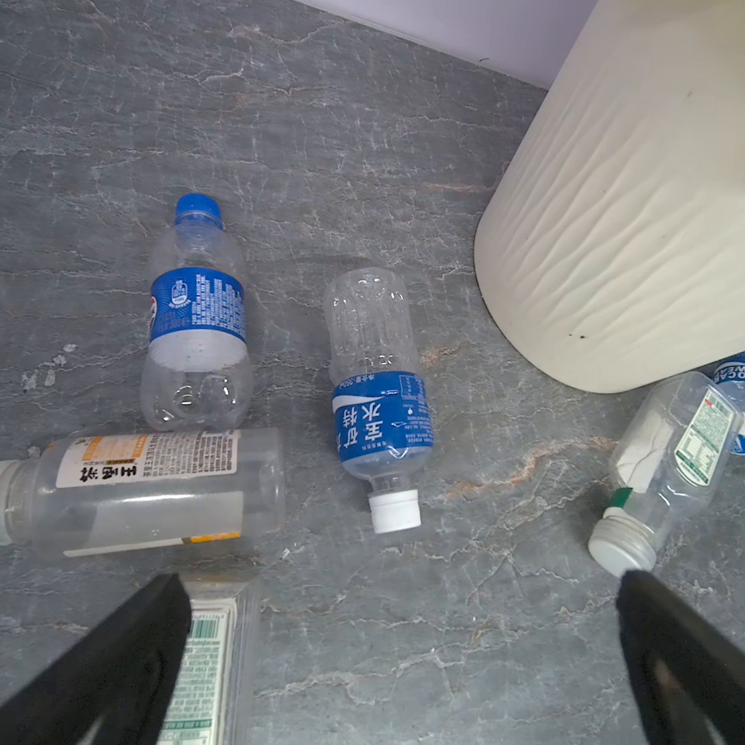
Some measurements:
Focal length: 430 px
Q: When the green-white label bottle at 209,656 is moved to the blue-cap bottle at 196,322, is the motion up or down in the image?
A: Up
Q: Does the green-white label bottle at 209,656 show up to the right of the hand in the frame?
A: No
Q: To bring the blue-cap bottle at 196,322 into line with the stationary gripper, toward which side of the picture should it be moved?
A: Right
